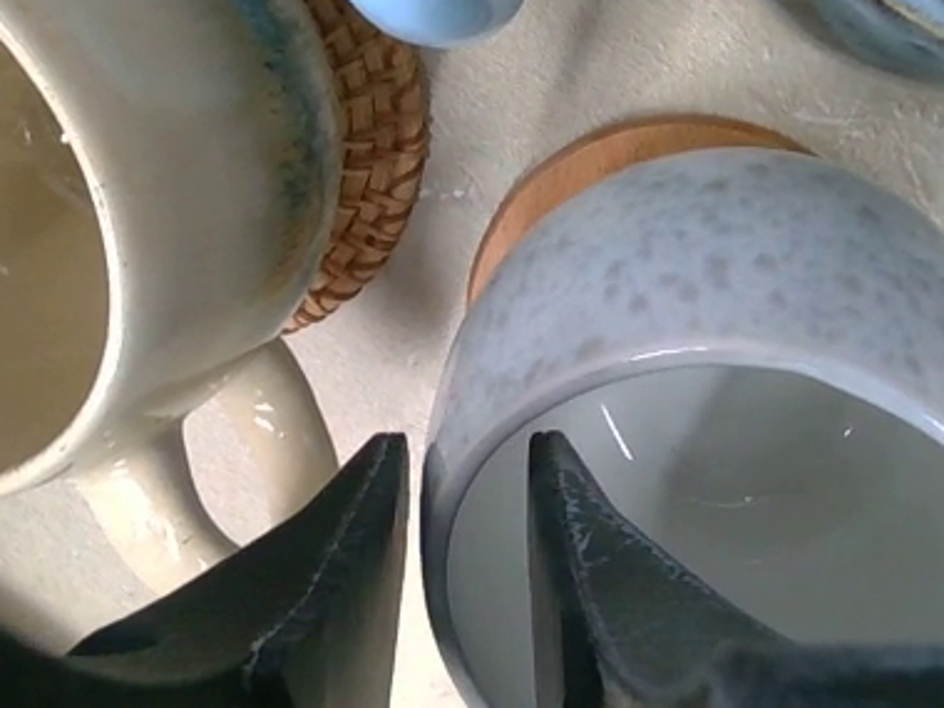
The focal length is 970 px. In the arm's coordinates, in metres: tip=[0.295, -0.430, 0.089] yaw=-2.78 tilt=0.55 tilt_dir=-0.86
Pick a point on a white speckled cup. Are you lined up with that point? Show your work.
White speckled cup: at (821, 416)
Spot straight below the gripper: (468, 451)
Offset right in the image ≈ 0.058 m
Offset up in the image ≈ -0.011 m, ignoring height (the point only appears above the landing spot because of the viewpoint)
Image right, in the arm's axes = (cos(yaw), sin(yaw)) = (cos(-2.78), sin(-2.78)) = (-0.935, -0.354)
Image up, in the arm's axes = (-sin(yaw), cos(yaw)) = (0.354, -0.935)
Move = offset right × image right + offset up × image up = 0.058 × (-0.935, -0.354) + (-0.011) × (0.354, -0.935) = (-0.058, -0.010) m
New position = tip + move = (0.295, -0.430) + (-0.058, -0.010) = (0.237, -0.440) m
Distance to move = √((-0.058)² + (-0.010)²) = 0.059 m
Lined up (within 0.02 m)? 0.059 ≥ 0.02, so no
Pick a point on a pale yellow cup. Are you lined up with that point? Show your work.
Pale yellow cup: at (26, 132)
Spot straight below the gripper: (468, 451)
Offset right in the image ≈ -0.100 m
Offset up in the image ≈ 0.040 m
Image right, in the arm's axes = (cos(yaw), sin(yaw)) = (cos(-2.78), sin(-2.78)) = (-0.935, -0.354)
Image up, in the arm's axes = (-sin(yaw), cos(yaw)) = (0.354, -0.935)
Move = offset right × image right + offset up × image up = -0.100 × (-0.935, -0.354) + 0.040 × (0.354, -0.935) = (0.108, -0.002) m
New position = tip + move = (0.295, -0.430) + (0.108, -0.002) = (0.403, -0.432) m
Distance to move = √(0.108² + (-0.002)²) = 0.108 m
Lined up (within 0.02 m)? 0.108 ≥ 0.02, so no
